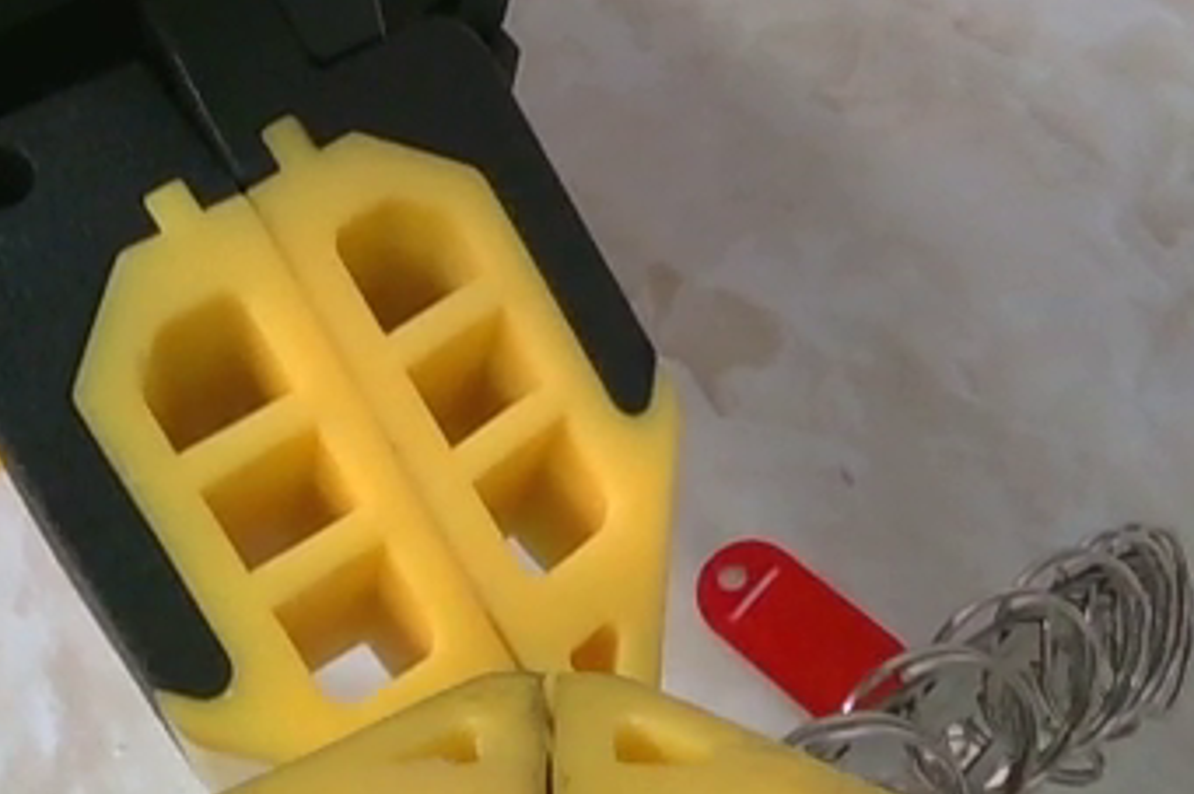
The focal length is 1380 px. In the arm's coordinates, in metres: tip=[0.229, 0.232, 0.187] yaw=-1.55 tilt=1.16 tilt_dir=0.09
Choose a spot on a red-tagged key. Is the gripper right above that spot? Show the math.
Red-tagged key: at (768, 606)
Going straight down, the gripper lands: below the picture
Offset right in the picture ~ 0.017 m
Offset up in the picture ~ 0.089 m
Picture right, in the arm's axes = (cos(yaw), sin(yaw)) = (cos(-1.55), sin(-1.55)) = (0.021, -1.000)
Picture up, in the arm's axes = (-sin(yaw), cos(yaw)) = (1.000, 0.021)
Move = offset right * picture right + offset up * picture up = 0.017 * (0.021, -1.000) + 0.089 * (1.000, 0.021) = (0.089, -0.015) m
Target = tip + move = (0.229, 0.232) + (0.089, -0.015) = (0.318, 0.217) m
Distance to move = sqrt(0.089**2 + (-0.015)**2) = 0.090 m
Lined up (within 0.02 m)? 0.090 >= 0.02, so no
